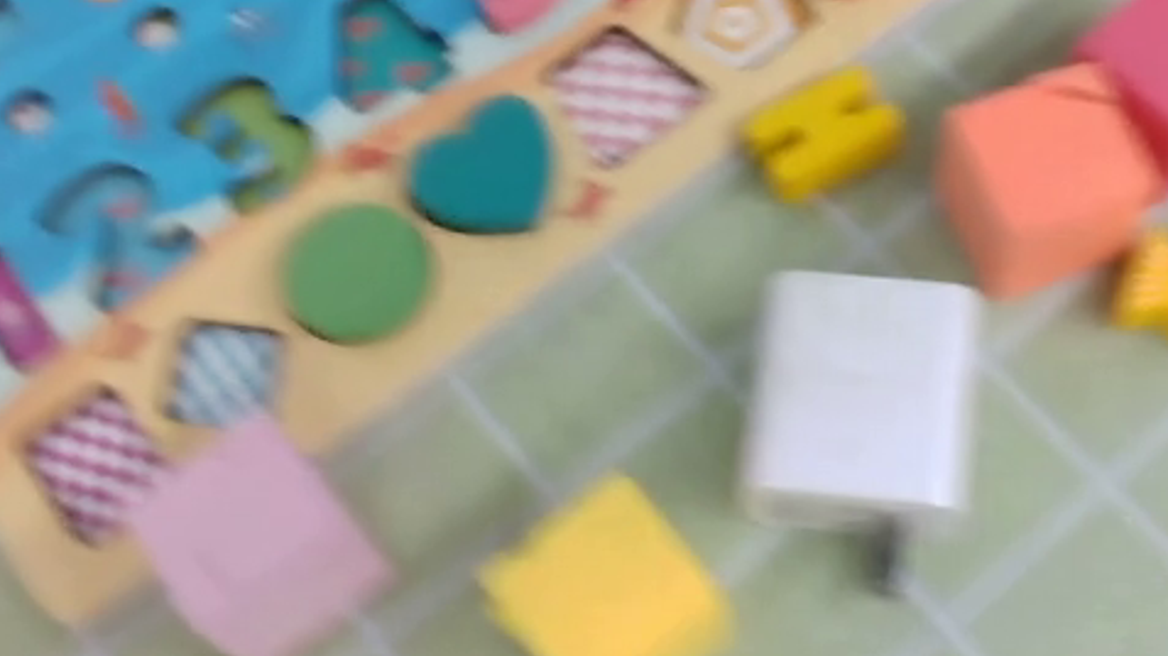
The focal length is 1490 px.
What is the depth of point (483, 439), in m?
0.351
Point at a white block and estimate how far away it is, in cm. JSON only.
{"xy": [858, 390], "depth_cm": 32.0}
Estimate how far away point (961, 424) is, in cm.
31.6
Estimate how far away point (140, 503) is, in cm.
31.0
